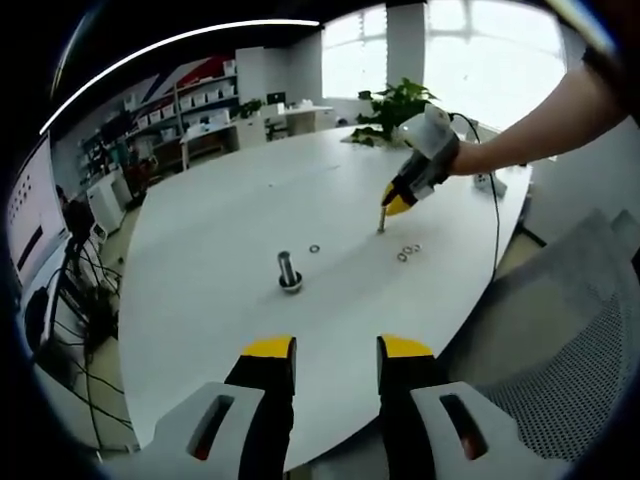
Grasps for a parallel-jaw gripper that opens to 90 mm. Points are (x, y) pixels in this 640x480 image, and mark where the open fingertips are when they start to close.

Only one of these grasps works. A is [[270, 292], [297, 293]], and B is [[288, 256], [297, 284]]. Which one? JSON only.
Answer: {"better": "B", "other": "misses"}

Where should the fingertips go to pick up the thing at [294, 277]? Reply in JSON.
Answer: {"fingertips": [[265, 275], [310, 268]]}

